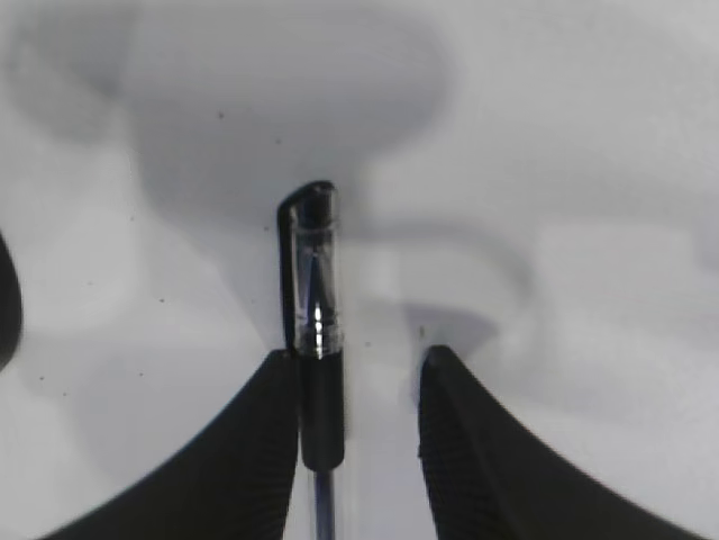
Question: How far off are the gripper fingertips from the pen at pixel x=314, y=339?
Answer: 1.6 centimetres.

